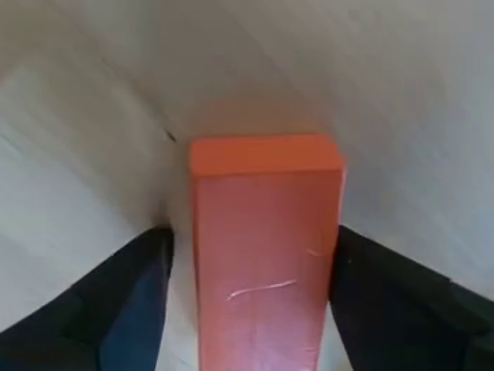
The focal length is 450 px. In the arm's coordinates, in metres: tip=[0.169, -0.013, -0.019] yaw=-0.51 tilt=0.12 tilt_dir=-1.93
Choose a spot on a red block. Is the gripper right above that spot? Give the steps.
Red block: at (262, 254)
Going straight down, the gripper lands at: (247, 248)
Gap right in the picture ≈ 0.000 m
Gap up in the picture ≈ 0.012 m
Picture right, in the arm's axes = (cos(yaw), sin(yaw)) = (cos(-0.51), sin(-0.51)) = (0.873, -0.488)
Picture up, in the arm's axes = (-sin(yaw), cos(yaw)) = (0.488, 0.873)
Move = gap right × picture right + gap up × picture up = 0.000 × (0.873, -0.488) + 0.012 × (0.488, 0.873) = (0.006, 0.010) m
New position = tip + move = (0.169, -0.013) + (0.006, 0.010) = (0.175, -0.003) m
Distance to move = √(0.006² + 0.010²) = 0.012 m
Lined up (within 0.02 m)? 0.012 < 0.02, so yes
